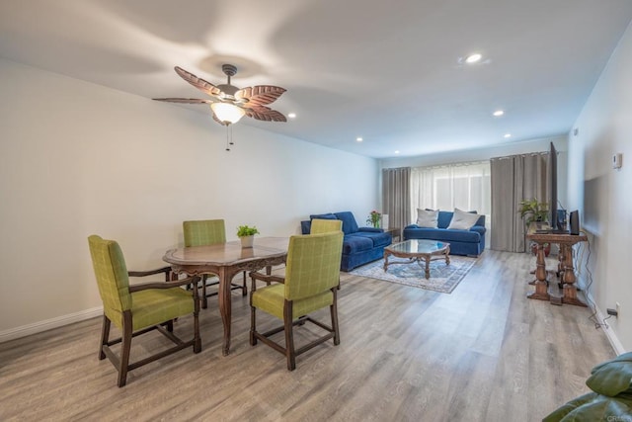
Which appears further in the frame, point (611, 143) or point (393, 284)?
point (393, 284)

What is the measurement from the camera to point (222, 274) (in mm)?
2156

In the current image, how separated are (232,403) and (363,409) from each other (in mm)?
797

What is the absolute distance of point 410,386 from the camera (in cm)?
177

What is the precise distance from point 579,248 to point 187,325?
5.03 metres

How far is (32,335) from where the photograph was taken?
2.50 m

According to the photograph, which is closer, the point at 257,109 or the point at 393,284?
the point at 257,109

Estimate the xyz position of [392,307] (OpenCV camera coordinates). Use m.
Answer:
(0.88, 1.11, 3.06)

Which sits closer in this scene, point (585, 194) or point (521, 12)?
point (521, 12)

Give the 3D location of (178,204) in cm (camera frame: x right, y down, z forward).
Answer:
(-184, -9, 358)

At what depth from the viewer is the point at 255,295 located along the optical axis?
226 centimetres

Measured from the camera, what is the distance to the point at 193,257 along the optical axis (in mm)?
2352

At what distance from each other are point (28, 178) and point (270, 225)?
3002mm

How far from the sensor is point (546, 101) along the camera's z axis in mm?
3451

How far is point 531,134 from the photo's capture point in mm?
5270

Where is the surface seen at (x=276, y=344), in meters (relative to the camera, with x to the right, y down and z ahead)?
(-0.31, 1.06, 2.12)

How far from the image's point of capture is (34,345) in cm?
233

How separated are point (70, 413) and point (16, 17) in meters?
2.64

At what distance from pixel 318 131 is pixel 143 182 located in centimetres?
290

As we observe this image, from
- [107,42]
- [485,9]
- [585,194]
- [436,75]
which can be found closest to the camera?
[485,9]

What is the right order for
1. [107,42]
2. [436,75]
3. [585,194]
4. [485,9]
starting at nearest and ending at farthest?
1. [485,9]
2. [107,42]
3. [436,75]
4. [585,194]

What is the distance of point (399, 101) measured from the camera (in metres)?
3.41

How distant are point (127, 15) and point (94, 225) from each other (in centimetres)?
214
